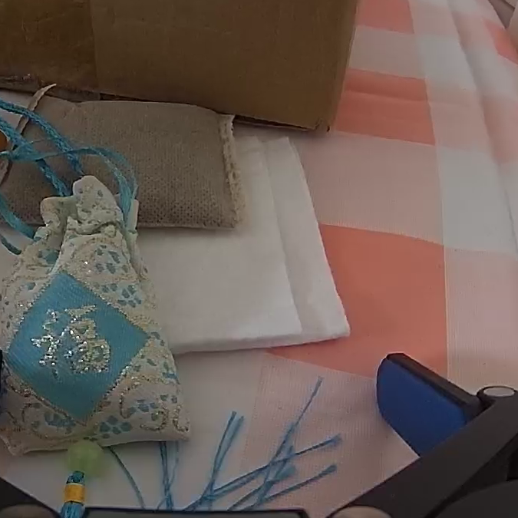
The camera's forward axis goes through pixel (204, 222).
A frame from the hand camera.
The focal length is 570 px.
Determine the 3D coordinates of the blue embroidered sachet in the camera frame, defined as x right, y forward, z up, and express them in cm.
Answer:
(-2.6, 13.4, -3.0)
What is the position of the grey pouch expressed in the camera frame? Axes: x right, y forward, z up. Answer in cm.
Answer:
(-1.9, 19.4, 2.2)
